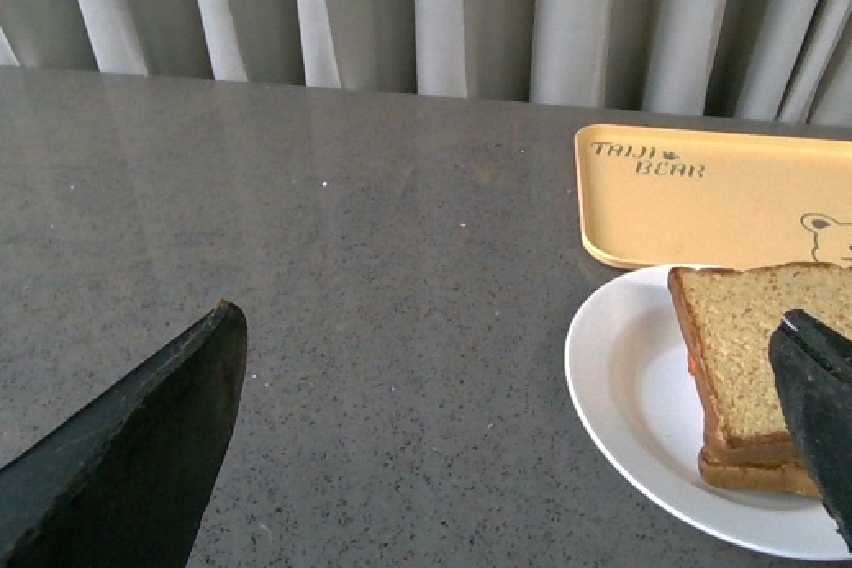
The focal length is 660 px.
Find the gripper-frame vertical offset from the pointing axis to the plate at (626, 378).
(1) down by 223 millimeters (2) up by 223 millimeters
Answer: 1
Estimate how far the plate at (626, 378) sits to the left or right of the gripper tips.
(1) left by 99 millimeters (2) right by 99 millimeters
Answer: 2
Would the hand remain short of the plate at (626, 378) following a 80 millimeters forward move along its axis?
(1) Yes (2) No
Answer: 1
